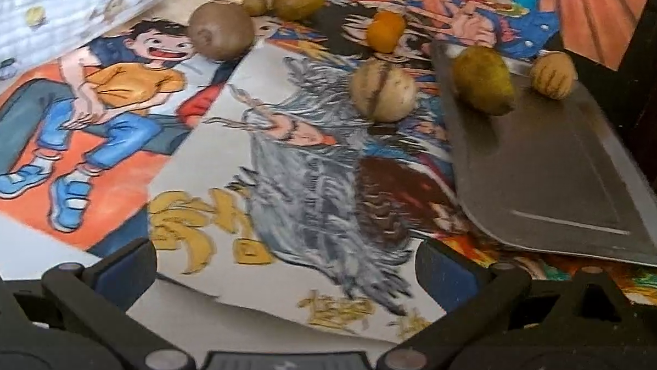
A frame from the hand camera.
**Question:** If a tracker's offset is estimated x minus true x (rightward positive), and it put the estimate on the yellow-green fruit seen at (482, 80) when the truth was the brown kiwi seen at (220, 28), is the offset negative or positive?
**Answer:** Positive

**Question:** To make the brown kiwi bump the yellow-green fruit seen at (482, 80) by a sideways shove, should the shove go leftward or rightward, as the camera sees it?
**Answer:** Rightward

